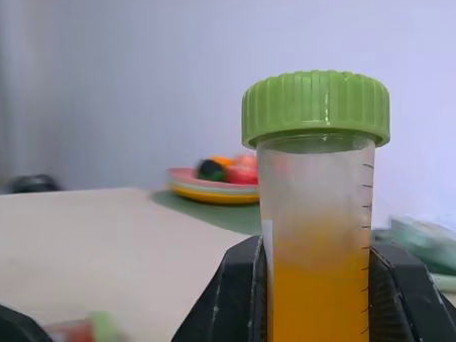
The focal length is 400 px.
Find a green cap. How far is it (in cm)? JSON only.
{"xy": [317, 99], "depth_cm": 7.4}
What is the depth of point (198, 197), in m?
0.701
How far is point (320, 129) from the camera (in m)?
0.076
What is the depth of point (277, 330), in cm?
8.4
